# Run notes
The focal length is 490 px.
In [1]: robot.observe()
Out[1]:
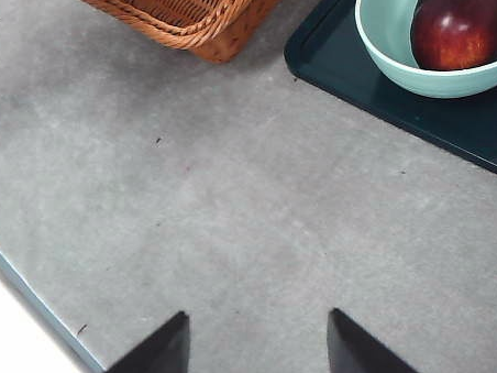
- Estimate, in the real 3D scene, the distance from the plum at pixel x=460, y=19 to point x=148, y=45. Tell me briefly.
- Approximately 10.9 inches.
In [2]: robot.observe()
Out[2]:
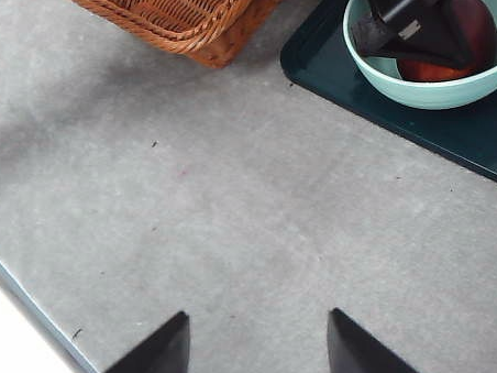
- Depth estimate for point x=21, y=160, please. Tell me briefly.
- Roughly 17.8 inches.
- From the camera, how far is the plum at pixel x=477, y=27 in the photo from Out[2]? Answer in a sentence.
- It's 11.8 inches away.
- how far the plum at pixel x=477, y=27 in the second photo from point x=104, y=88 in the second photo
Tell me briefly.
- approx 12.4 inches
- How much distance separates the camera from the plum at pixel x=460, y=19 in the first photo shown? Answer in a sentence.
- That's 11.9 inches.
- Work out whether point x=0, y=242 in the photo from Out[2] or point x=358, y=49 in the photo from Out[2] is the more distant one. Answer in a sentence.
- Point x=0, y=242 in the photo from Out[2], it's more distant.
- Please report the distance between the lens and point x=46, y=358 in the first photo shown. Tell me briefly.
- Maybe 13.9 inches.
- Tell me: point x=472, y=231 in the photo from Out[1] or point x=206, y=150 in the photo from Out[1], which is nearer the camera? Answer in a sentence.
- Point x=472, y=231 in the photo from Out[1] is in front.
